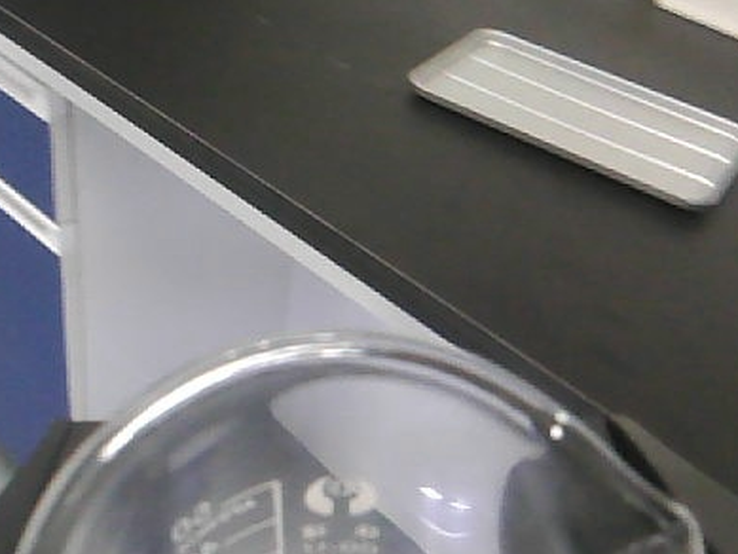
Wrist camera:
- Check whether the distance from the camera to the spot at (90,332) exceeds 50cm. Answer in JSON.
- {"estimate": true}
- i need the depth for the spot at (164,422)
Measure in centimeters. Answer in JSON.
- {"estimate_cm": 10.4}
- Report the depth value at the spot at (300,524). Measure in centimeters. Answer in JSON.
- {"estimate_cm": 11.3}
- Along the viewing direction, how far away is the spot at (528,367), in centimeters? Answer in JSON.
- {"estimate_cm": 52.8}
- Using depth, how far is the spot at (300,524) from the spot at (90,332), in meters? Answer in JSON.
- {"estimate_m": 0.872}
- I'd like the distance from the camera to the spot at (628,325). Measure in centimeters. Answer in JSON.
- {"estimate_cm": 56.9}
